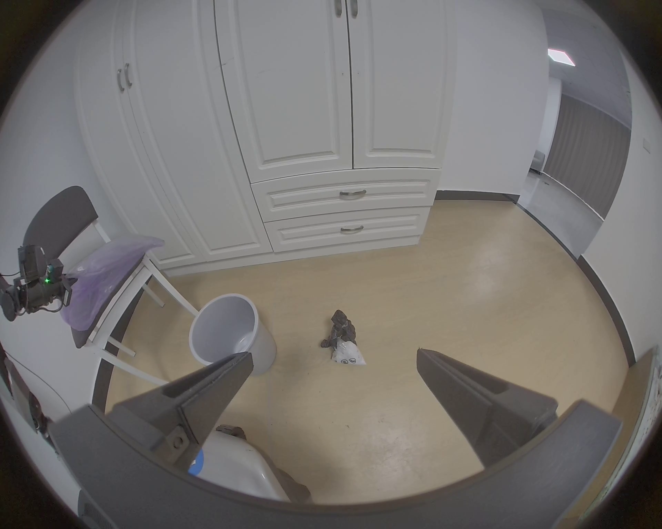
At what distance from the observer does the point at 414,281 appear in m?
0.80

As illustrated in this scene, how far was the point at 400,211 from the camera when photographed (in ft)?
2.59

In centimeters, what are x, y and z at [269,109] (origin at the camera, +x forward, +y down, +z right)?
(44.3, -50.2, -19.9)

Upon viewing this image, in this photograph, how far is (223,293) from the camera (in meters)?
0.82

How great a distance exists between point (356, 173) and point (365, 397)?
0.79 meters

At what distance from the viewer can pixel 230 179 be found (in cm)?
59.5

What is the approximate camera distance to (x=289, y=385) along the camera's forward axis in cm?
53.0

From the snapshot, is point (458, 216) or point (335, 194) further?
point (458, 216)

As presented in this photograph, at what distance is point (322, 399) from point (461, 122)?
5.949ft

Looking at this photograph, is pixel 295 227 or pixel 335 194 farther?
pixel 295 227

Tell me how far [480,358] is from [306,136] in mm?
1028

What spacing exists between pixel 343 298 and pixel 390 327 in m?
0.23

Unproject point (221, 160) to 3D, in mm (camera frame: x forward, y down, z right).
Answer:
(534, -383, -402)

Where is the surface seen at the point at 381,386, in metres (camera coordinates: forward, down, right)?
(0.508, 0.399, 0.166)

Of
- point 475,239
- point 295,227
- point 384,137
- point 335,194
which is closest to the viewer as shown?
point 384,137

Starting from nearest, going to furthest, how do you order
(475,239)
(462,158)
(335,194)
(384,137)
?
(384,137), (335,194), (475,239), (462,158)

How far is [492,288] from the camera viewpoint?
71.5 centimetres

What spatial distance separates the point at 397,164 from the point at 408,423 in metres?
0.92

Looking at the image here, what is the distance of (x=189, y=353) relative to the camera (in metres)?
0.60

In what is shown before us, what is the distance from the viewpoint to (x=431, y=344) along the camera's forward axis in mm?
586

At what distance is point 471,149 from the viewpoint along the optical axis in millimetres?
1036

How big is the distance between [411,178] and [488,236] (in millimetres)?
855

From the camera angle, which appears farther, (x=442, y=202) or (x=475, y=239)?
(x=442, y=202)
